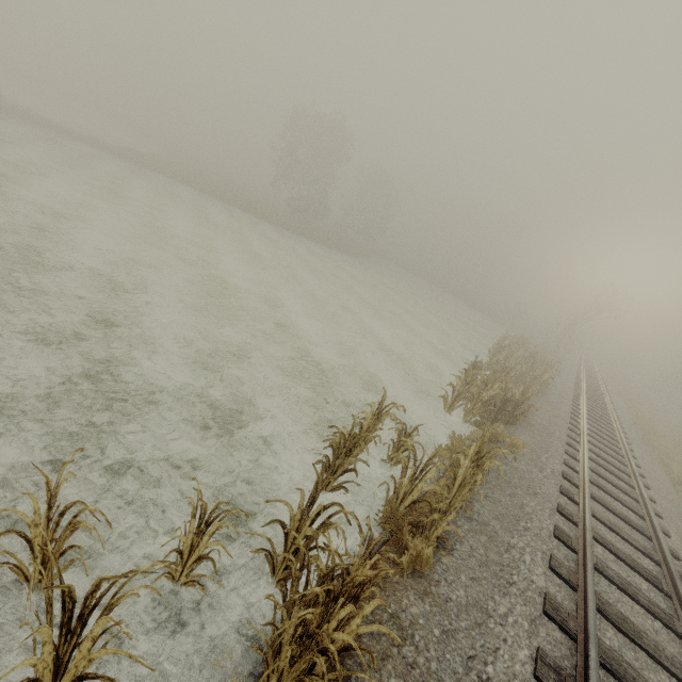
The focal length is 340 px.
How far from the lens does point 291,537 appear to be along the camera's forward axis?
151 inches

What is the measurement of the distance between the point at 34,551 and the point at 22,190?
1436 cm

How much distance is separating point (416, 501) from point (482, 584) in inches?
49.6

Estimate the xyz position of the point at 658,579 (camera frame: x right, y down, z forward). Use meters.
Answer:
(5.71, 4.29, 6.14)

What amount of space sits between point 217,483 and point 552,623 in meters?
4.76

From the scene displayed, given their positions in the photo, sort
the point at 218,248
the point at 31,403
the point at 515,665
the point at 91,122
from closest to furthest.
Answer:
the point at 515,665 < the point at 31,403 < the point at 218,248 < the point at 91,122

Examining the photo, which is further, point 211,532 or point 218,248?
point 218,248

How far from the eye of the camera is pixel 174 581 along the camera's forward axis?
357cm

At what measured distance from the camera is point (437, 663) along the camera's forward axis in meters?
3.39

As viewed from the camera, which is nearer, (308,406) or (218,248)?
(308,406)

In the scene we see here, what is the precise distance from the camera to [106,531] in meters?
3.86

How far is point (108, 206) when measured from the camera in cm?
1497

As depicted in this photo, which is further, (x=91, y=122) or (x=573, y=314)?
(x=91, y=122)

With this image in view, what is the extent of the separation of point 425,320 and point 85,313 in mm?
20962

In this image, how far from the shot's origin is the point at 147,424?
544 cm

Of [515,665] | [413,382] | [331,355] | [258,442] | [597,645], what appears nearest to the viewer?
[515,665]

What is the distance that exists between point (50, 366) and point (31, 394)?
2.56ft

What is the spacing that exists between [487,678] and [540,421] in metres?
10.7

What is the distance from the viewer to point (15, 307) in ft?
21.3

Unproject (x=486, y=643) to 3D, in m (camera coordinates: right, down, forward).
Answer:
(1.60, 3.33, 3.76)
